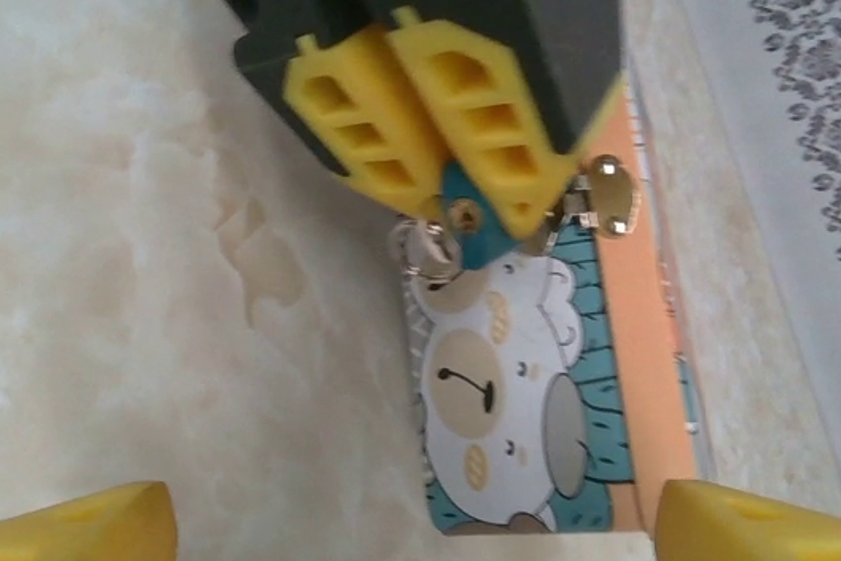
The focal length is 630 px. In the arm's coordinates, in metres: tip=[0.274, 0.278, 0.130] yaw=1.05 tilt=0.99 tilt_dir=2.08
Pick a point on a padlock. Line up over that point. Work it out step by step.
Padlock: pixel (461, 217)
Going straight down, the gripper lands at: (165, 509)
Error right in the picture: about 0.025 m
Error up in the picture: about 0.061 m
Picture right, in the arm's axes = (cos(yaw), sin(yaw)) = (cos(1.05), sin(1.05)) = (0.498, 0.867)
Picture up, in the arm's axes = (-sin(yaw), cos(yaw)) = (-0.867, 0.498)
Move = error right * picture right + error up * picture up = 0.025 * (0.498, 0.867) + 0.061 * (-0.867, 0.498) = (-0.040, 0.052) m
Goal = tip + move = (0.274, 0.278) + (-0.040, 0.052) = (0.234, 0.330) m
Length of the move = sqrt((-0.040)^2 + 0.052^2) = 0.066 m
Lined up before moving (within 0.02 m)? 0.066 >= 0.02, so no
